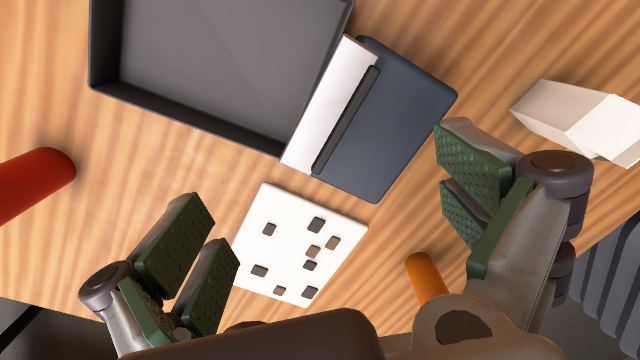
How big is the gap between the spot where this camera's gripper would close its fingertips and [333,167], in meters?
0.184

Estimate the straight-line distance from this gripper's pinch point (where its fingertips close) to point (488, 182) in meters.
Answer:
0.072

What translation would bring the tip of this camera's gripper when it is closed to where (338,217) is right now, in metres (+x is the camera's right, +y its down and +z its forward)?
(0.026, 0.046, 0.277)

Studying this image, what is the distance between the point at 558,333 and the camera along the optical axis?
205.5 centimetres

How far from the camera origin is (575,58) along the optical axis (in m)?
0.321

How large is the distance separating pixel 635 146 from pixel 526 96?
12.5 centimetres

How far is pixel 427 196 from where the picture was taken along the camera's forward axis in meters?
0.412

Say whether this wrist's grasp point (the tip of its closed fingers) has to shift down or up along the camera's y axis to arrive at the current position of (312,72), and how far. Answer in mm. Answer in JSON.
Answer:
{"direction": "up", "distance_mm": 137}

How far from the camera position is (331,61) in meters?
0.246

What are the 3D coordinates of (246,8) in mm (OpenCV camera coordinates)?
(-77, -180, 287)

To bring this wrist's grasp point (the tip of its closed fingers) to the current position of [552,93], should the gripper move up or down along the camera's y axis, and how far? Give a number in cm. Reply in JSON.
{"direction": "up", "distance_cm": 10.8}

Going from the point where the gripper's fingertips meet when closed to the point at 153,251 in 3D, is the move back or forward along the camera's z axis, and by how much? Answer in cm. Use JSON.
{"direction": "back", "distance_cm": 3.9}

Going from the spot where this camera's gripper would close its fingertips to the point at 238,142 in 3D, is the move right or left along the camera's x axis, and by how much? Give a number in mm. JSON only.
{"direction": "left", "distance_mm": 95}

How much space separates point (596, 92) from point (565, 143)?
0.055 metres

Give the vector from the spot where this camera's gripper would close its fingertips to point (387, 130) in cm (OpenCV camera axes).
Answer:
(7.2, -6.5, 16.1)

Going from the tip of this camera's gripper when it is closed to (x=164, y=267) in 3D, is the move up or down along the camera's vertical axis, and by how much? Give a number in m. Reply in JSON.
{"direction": "down", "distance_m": 0.021}

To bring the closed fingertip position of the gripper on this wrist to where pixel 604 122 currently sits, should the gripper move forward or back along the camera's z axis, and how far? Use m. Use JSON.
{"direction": "forward", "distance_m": 0.117}

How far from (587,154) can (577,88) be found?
69 millimetres

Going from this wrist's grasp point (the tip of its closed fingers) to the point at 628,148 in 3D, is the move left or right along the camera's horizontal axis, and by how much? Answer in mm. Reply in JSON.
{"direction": "right", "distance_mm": 270}

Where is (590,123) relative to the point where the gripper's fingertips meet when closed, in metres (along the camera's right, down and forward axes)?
(0.255, -0.065, 0.124)
